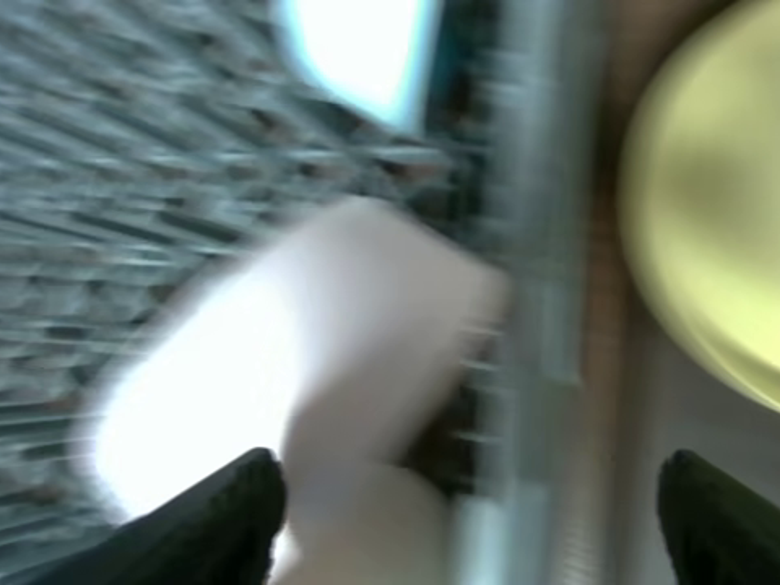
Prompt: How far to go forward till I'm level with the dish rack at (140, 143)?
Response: Around 25.9 cm

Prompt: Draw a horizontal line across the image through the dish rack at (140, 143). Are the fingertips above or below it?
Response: Below

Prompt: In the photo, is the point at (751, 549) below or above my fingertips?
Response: Below

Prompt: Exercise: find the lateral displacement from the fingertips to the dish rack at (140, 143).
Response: Left by 19.9 cm

